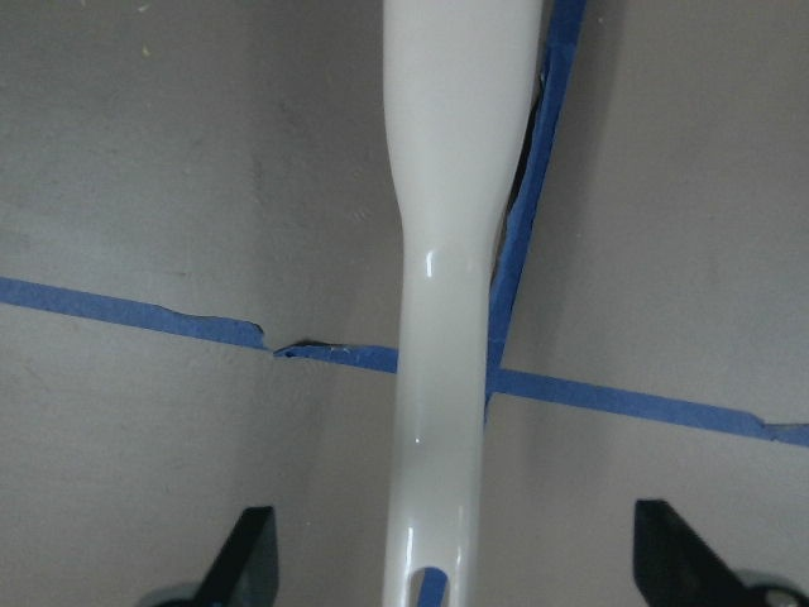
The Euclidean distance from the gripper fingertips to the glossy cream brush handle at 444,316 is 5.7 centimetres.
